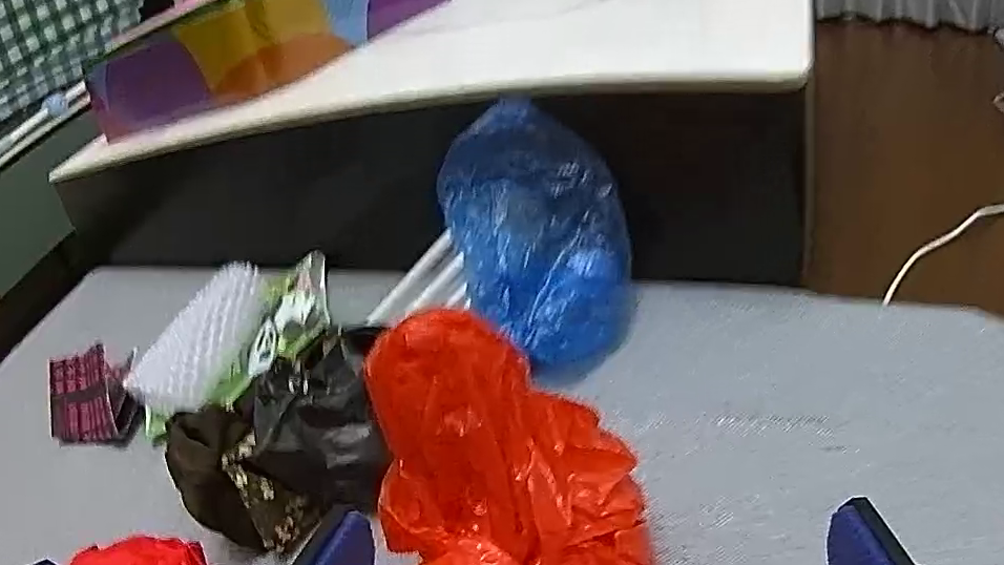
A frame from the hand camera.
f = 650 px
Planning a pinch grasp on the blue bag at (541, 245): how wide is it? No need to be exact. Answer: 70 mm
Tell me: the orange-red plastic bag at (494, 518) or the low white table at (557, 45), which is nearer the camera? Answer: The orange-red plastic bag
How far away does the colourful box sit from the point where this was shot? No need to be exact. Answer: 317 mm
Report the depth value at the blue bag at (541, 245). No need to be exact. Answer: 254 mm
